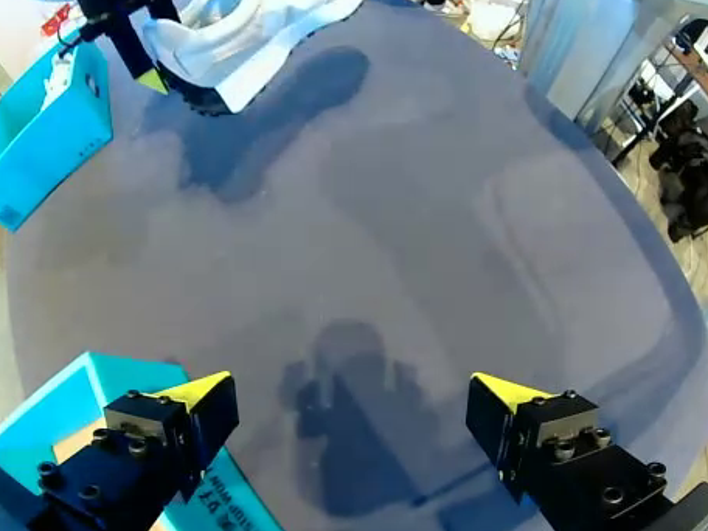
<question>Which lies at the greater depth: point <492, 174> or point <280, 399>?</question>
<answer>point <492, 174></answer>
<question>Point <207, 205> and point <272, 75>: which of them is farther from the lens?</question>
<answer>Point <207, 205> is more distant.</answer>
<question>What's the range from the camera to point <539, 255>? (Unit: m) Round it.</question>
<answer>0.34 m or so.</answer>
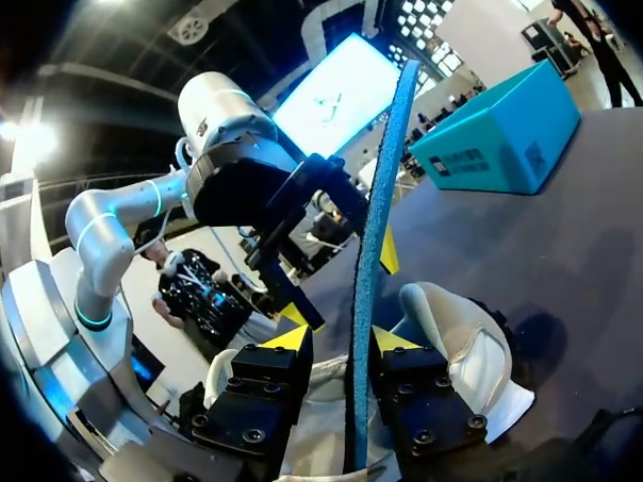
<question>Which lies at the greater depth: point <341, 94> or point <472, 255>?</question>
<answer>point <341, 94></answer>
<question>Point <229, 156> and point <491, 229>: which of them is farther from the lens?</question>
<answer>Point <491, 229> is more distant.</answer>
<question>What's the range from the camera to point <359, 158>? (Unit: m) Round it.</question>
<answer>5.61 m or so.</answer>
